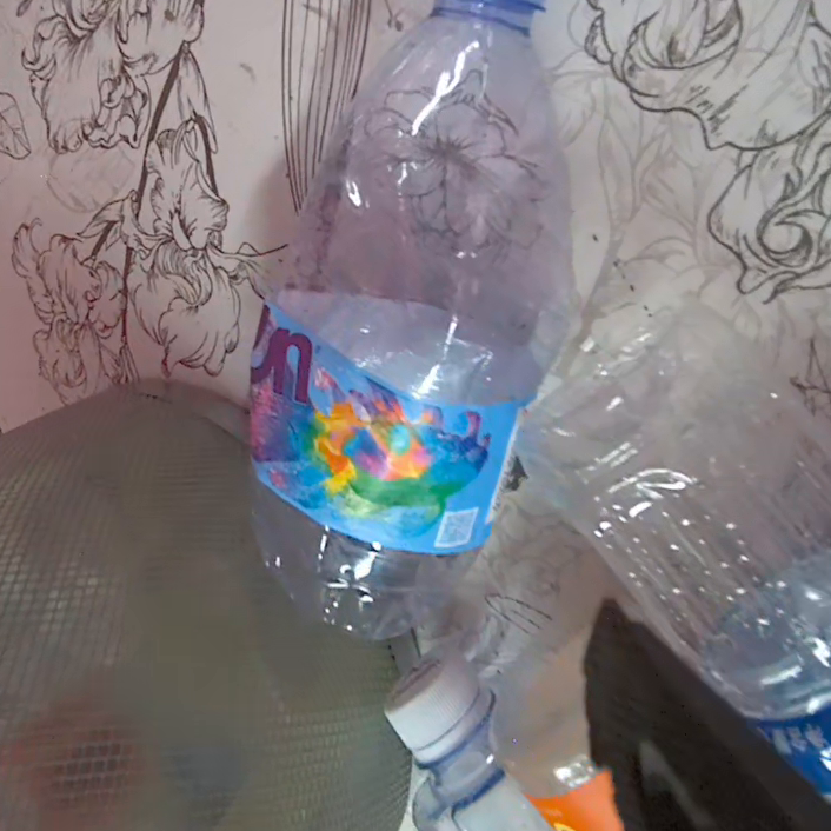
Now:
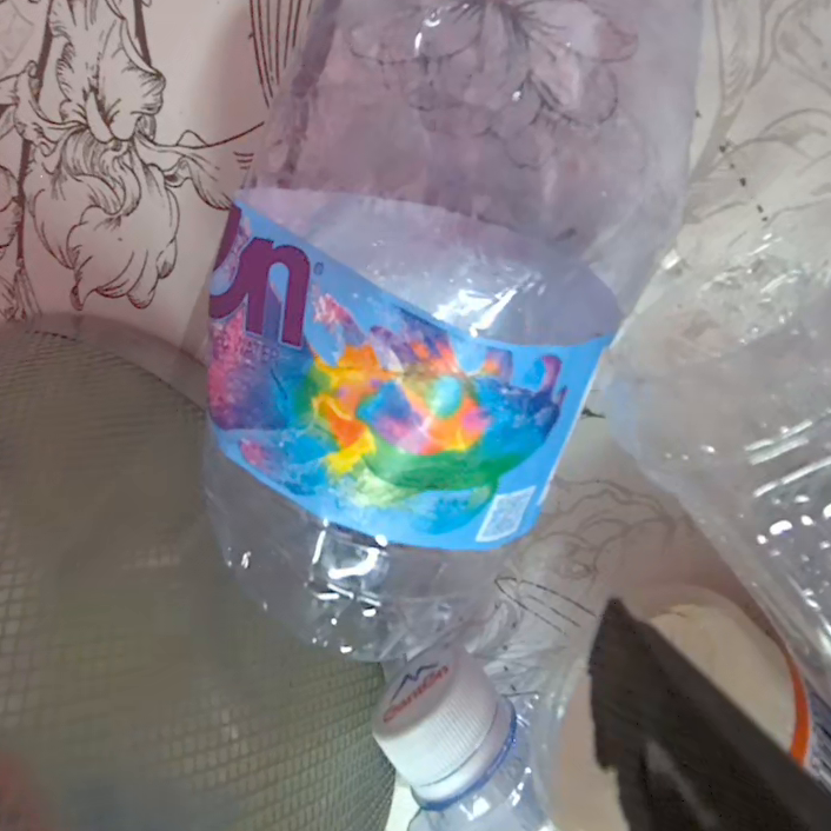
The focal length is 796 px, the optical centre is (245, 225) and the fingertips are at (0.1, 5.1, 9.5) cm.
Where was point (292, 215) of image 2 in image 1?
[306, 311]
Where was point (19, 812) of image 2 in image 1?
[119, 728]
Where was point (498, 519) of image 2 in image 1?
[450, 531]
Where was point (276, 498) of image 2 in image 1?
[293, 511]
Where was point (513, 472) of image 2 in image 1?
[456, 496]
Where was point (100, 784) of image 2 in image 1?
[174, 714]
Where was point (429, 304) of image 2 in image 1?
[387, 375]
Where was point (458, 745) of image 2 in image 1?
[444, 718]
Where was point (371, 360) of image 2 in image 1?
[350, 412]
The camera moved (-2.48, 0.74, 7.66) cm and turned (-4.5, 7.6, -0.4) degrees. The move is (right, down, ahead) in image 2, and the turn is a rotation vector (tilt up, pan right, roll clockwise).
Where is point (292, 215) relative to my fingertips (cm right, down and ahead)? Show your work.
Match in image 1: (306, 311)
Lens distortion: small
With the camera's turn undone = (306, 311) rotated by (4.5, -7.6, 0.4) degrees = (200, 248)
Parallax in x = 200 - 292 = -92 px
Pixels from centre = 200 - 245 = -45 px
Depth = (focal length · move right - pixels from centre · move ahead) / parallax = (796 · (-2.48) - (-45) · 7.66) / (-92) = (-1974.08 - (-344.7)) / (-92) = -1629.38 / (-92) = 17.7 cm
Right of the camera = (x - centre x) · depth / focal length = (292 - 245) · 17.7 / 796 = 1.0 cm
Down from the camera = (y - centre y) · depth / focal length = (215 - 225) · 17.7 / 796 = -0.2 cm
Offset = (right, down, depth) - fingertips = (1.0, -0.2, 17.7) - (0.1, 5.1, 9.5) = (0.9, -5.3, 8.2) cm
Would closing now pinch that exact spot? no
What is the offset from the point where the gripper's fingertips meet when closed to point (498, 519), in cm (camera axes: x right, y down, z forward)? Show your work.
Match in image 1: (450, 531)
Lens distortion: small
With the camera's turn undone = (450, 531) rotated by (4.5, -7.6, 0.4) degrees = (335, 456)
Parallax in x = 335 - 498 = -163 px
Pixels from centre = 335 - 245 = 90 px
Depth = (focal length · move right - pixels from centre · move ahead) / parallax = (796 · (-2.48) - 90 · 7.66) / (-163) = (-1974.08 - 689.4) / (-163) = -2663.48 / (-163) = 16.3 cm
Right of the camera ≈ 5.2 cm
Down from the camera ≈ 5.6 cm
Offset = (right, down, depth) - fingertips = (5.2, 5.6, 16.3) - (0.1, 5.1, 9.5) = (5.1, 0.5, 6.8) cm
Would closing now pinch that exact spot? no
